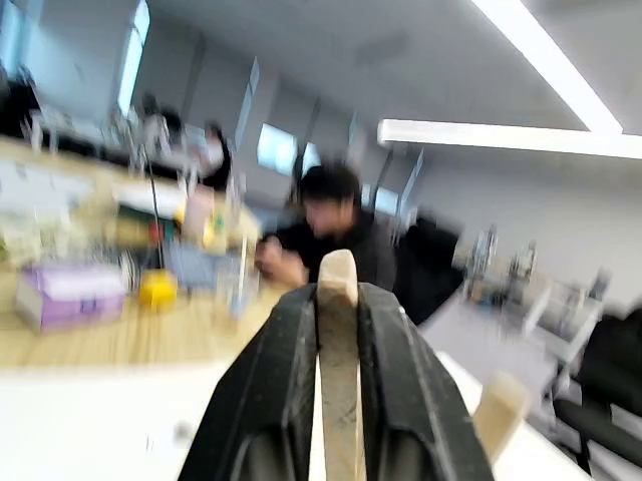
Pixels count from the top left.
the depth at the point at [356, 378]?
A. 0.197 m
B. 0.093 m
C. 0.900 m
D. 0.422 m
B
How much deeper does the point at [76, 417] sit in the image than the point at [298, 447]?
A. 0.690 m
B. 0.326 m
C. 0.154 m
B
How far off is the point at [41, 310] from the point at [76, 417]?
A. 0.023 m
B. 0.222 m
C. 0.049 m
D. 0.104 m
B
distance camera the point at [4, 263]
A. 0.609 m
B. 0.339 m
A
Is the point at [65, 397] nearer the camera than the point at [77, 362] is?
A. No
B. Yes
B
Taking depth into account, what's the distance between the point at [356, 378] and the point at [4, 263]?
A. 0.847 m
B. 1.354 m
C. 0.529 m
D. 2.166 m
A
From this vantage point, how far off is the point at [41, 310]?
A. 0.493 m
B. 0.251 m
A
